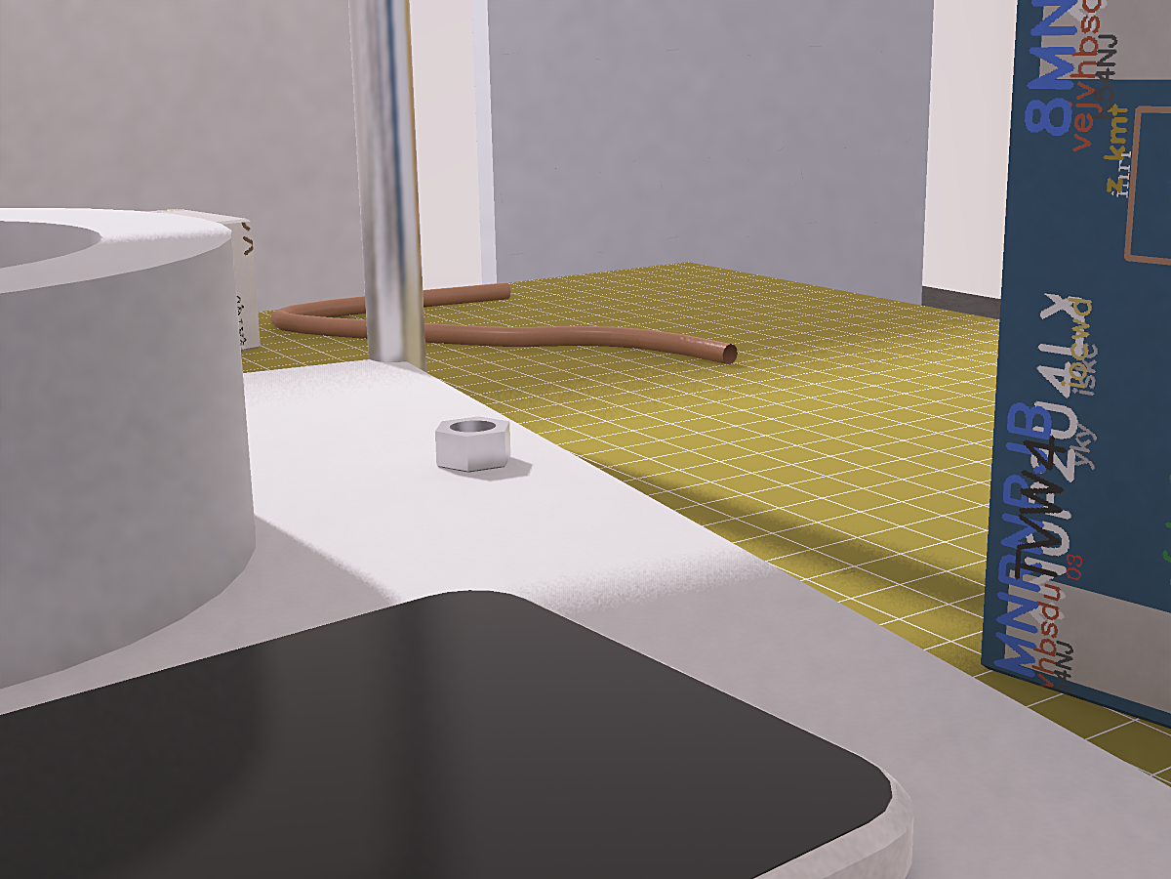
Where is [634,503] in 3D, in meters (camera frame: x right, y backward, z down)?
(0.008, -0.250, 0.011)

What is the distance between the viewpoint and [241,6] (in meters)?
0.763

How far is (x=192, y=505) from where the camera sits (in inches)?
8.01

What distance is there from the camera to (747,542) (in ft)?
0.895

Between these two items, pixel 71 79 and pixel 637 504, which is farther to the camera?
pixel 71 79

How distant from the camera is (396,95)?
13.70 inches

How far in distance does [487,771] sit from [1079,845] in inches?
2.25

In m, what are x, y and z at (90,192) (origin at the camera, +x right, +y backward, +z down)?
(-0.247, -0.741, -0.123)

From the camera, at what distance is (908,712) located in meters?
0.171

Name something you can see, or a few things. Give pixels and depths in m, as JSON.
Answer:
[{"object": "nut", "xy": [472, 443], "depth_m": 0.268}]

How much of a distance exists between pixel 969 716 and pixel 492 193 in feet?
4.330

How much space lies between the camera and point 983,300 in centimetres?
552.2

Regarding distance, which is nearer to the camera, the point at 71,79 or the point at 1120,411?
the point at 1120,411

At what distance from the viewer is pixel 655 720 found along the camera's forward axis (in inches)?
5.97

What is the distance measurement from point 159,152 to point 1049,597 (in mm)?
640

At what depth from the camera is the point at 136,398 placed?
0.191 metres

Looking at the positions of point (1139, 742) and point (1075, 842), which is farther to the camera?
point (1139, 742)

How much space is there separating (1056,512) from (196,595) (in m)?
0.119
